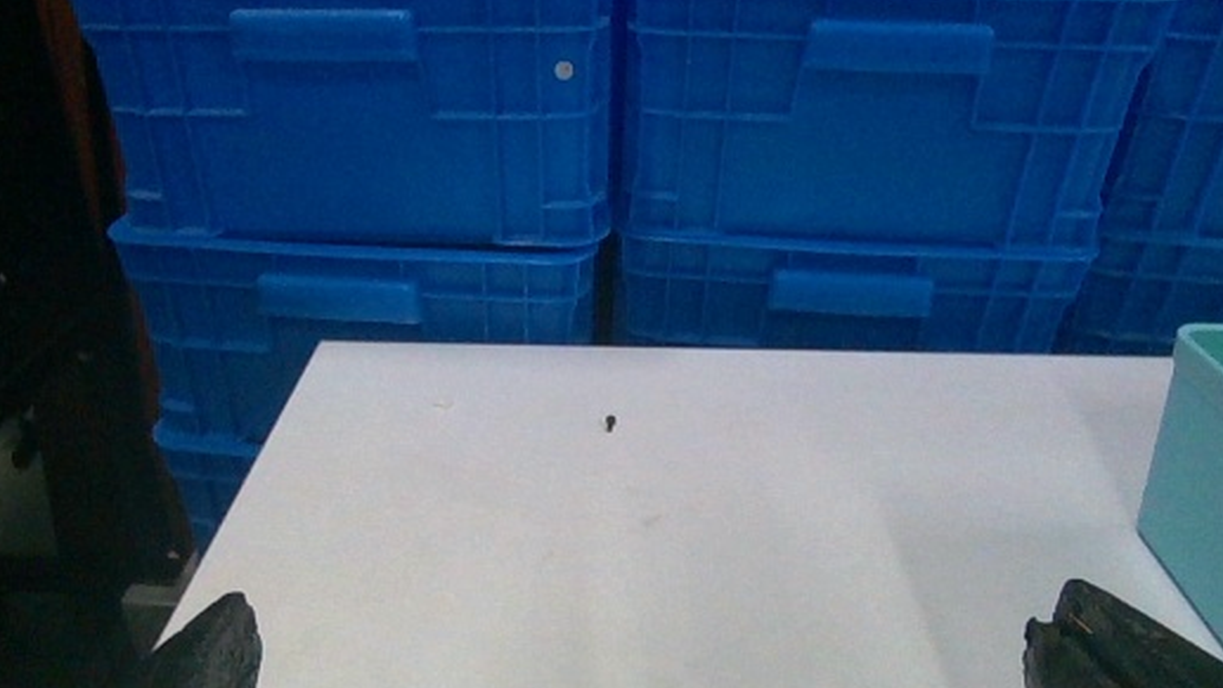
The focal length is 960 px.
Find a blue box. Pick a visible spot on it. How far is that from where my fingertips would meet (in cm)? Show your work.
Where the fingertips would meet: pixel (657, 604), depth ≈ 10.0 cm
Blue box: pixel (353, 81), depth ≈ 54.0 cm
Ahead = object depth - fingertip depth = 54.0 - 10.0 = 44.0 cm
Right of the fingertips ≈ -13.4 cm
Down from the fingertips ≈ -19.7 cm
Distance = sqrt(ahead^2 + right^2 + down^2) = sqrt(44.0^2 + (-13.4)^2 + (-19.7)^2) = 50.0 cm
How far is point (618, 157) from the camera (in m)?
0.622
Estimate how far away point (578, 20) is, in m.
0.522
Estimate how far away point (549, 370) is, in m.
0.572
